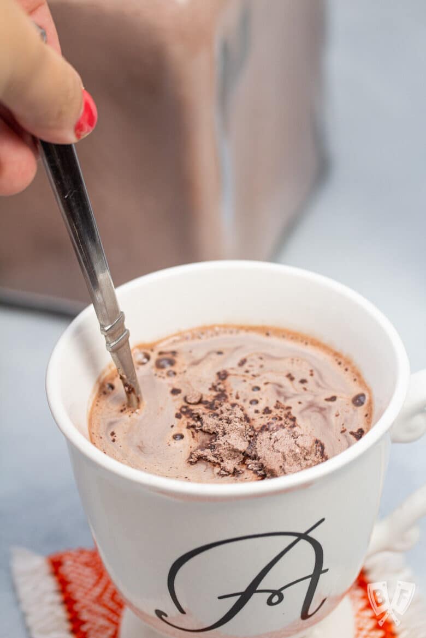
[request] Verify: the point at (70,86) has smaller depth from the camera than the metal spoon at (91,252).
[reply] Yes.
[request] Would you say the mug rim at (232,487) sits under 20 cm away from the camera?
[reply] No.
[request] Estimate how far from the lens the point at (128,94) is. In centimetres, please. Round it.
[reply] 43
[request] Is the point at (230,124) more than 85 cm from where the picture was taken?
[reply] No.
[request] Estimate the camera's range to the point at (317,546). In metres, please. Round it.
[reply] 0.31
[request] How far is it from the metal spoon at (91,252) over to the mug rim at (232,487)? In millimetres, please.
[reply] 75
